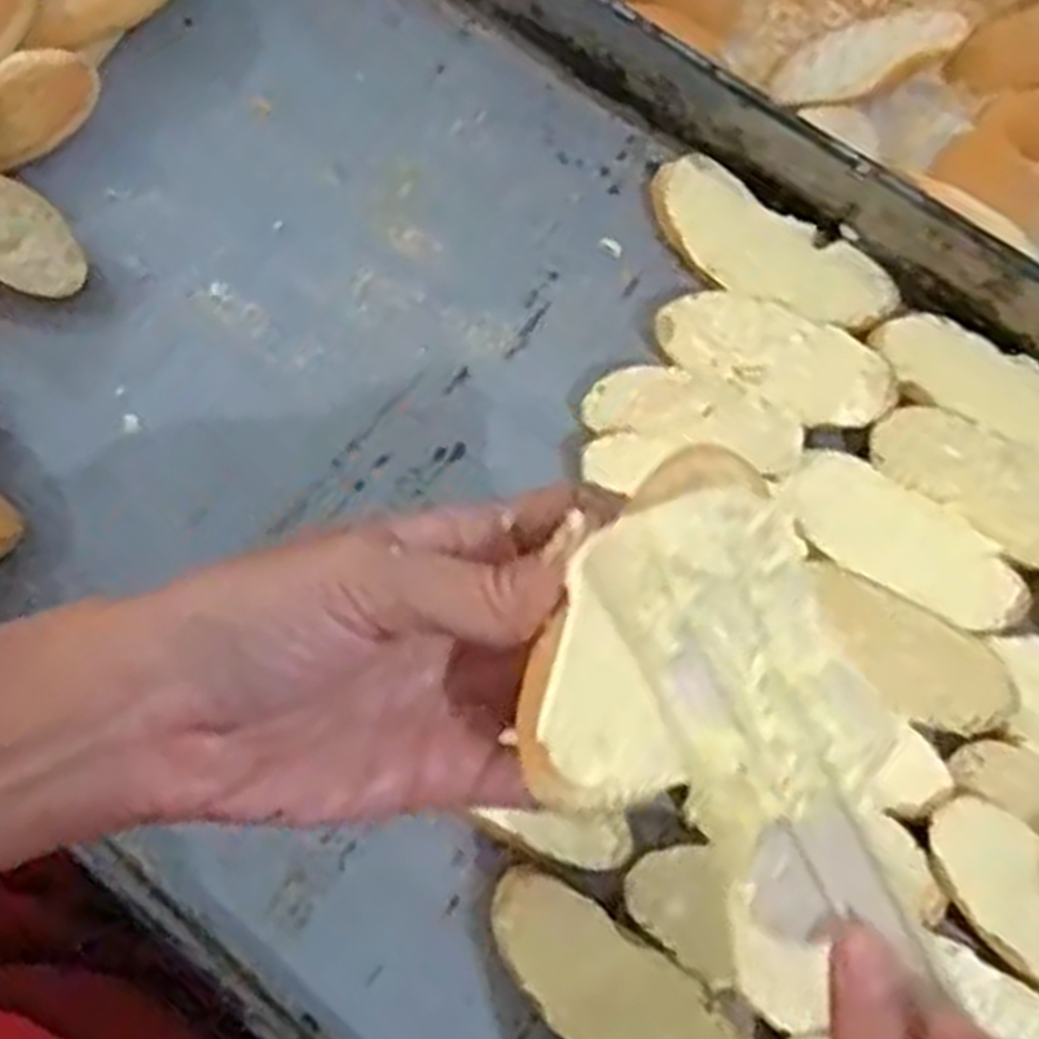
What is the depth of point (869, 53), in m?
0.532
